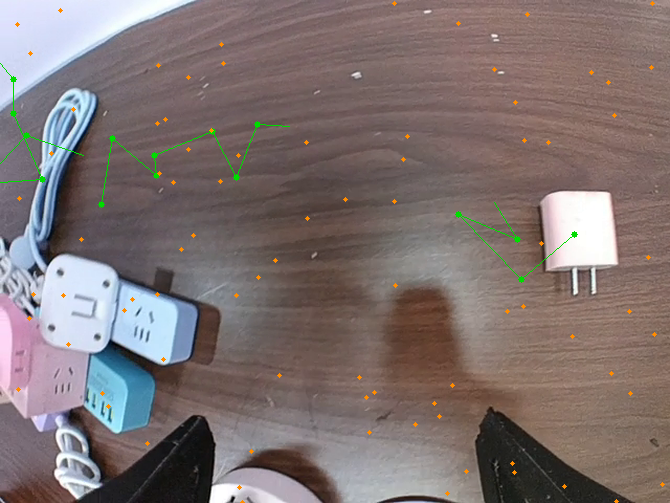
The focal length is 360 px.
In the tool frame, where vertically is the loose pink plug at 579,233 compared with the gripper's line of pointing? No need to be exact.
Up 29 mm.

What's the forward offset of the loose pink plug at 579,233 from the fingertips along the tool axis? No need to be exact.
92 mm.

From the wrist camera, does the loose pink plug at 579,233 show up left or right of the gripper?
Right.

